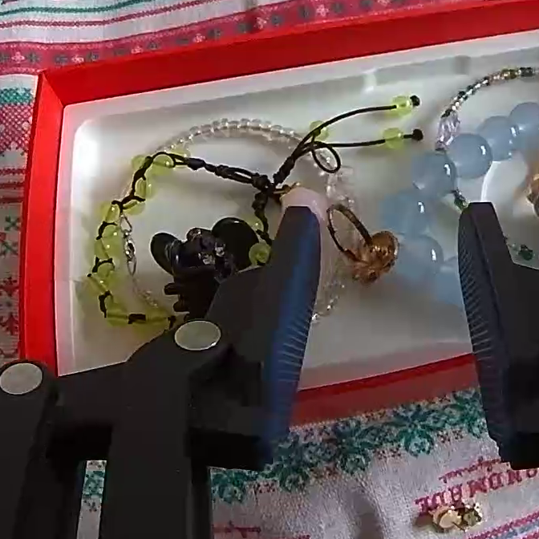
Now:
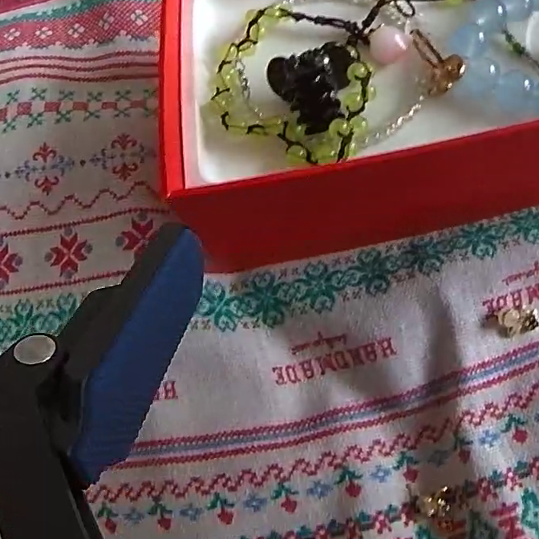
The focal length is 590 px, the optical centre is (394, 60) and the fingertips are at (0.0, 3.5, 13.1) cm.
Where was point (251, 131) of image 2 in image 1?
[132, 321]
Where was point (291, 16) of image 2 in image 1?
[187, 164]
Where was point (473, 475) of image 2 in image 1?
out of view
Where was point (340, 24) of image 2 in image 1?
[246, 177]
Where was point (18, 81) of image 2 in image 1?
out of view
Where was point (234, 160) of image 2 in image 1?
[115, 354]
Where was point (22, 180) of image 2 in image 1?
out of view
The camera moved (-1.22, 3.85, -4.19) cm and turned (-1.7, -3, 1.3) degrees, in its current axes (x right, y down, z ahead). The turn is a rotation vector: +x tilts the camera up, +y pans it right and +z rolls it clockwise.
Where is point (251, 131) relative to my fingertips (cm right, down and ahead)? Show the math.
In image 1: (132, 321)
Lens distortion: too large to triangulate
Depth ≈ 16.4 cm
Right of the camera = (x - centre x) * depth / focal length = (251 - 394) * 16.4 / 590 = -4.0 cm
Down from the camera = (y - centre y) * depth / focal length = (131 - 60) * 16.4 / 590 = 2.0 cm
Offset = (right, down, depth) - fingertips = (-4.0, 2.0, 16.4) - (0.0, 3.5, 13.1) = (-4.0, -1.5, 3.3) cm
Between the fingers? no
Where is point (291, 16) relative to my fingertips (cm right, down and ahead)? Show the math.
In image 1: (187, 164)
Lens distortion: large, but it mostly cancels out here
With the camera's turn undone = (187, 164) rotated by (1.7, 3, -1.3) degrees = (224, 149)
Parallax in y = 149 - 16 = 133 px
Pixels from centre = 149 - 60 = 89 px
Depth = (focal length * move down - pixels from centre * move ahead) / parallax = (590 * 3.85 - 89 * (-4.19)) / 133 = (2271.5 - (-372.91)) / 133 = 2644.41 / 133 = 19.9 cm
Right of the camera = (x - centre x) * depth / focal length = (291 - 394) * 19.9 / 590 = -3.5 cm
Down from the camera = (y - centre y) * depth / focal length = (16 - 60) * 19.9 / 590 = -1.5 cm
Offset = (right, down, depth) - fingertips = (-3.5, -1.5, 19.9) - (0.0, 3.5, 13.1) = (-3.5, -5.0, 6.8) cm
Between the fingers? no
